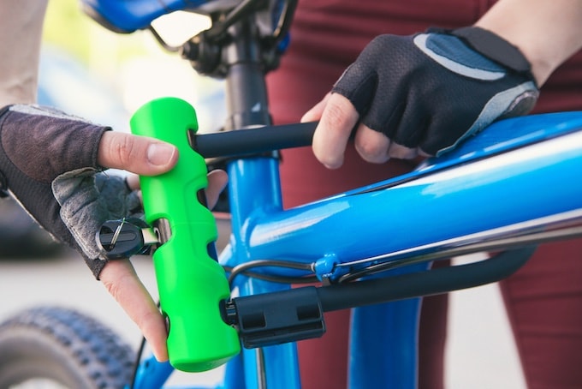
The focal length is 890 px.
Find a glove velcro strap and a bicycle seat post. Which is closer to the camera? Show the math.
Glove velcro strap: at (494, 48), depth ≈ 51.7 cm
Bicycle seat post: at (245, 80), depth ≈ 66.7 cm
Comparison: 51.7 < 66.7
Closer: glove velcro strap
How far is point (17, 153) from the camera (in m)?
0.536
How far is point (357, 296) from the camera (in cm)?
51.5
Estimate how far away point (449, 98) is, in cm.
49.2
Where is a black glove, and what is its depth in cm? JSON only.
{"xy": [437, 86], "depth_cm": 49.2}
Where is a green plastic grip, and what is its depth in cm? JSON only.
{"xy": [184, 244], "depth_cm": 49.8}
